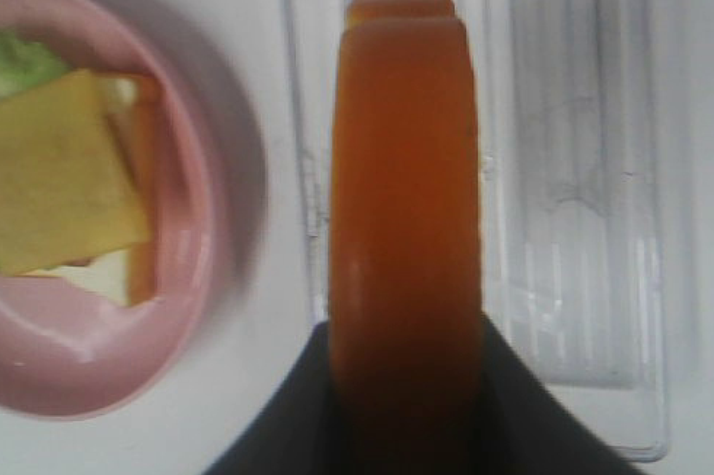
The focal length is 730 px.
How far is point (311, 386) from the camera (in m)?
0.093
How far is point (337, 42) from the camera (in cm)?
32.3
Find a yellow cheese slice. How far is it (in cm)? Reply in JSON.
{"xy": [53, 198], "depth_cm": 32.8}
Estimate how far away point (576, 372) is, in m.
0.312
